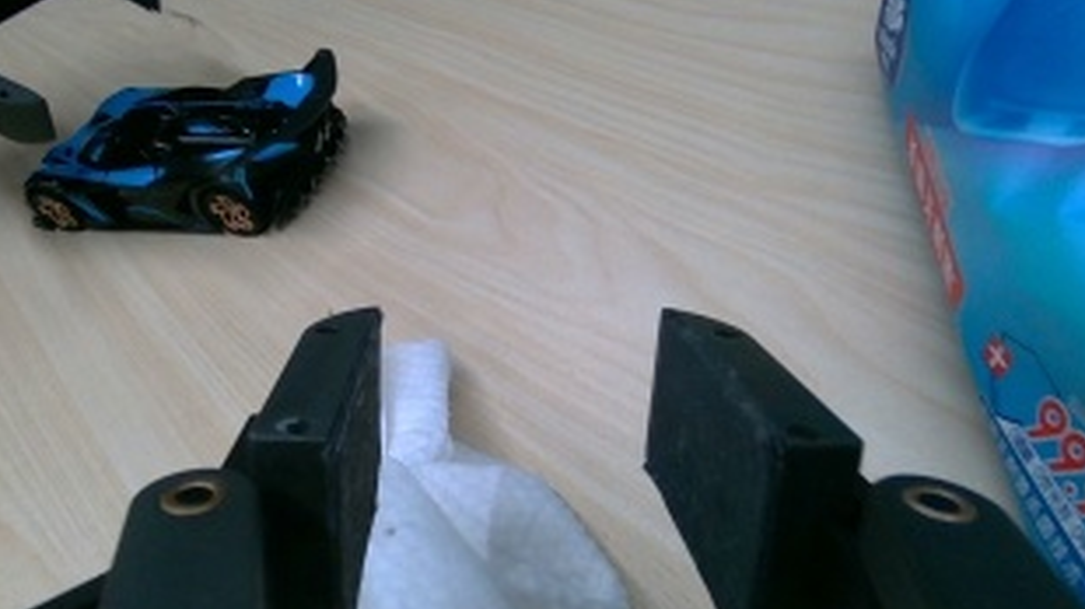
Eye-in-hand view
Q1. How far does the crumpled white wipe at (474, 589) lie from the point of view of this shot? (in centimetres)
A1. 14.0 cm or so.

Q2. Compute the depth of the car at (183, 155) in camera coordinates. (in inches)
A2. The car at (183, 155) sits about 10.7 in away.

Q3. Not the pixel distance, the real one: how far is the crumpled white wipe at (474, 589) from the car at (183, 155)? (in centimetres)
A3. Close to 19.5 cm.

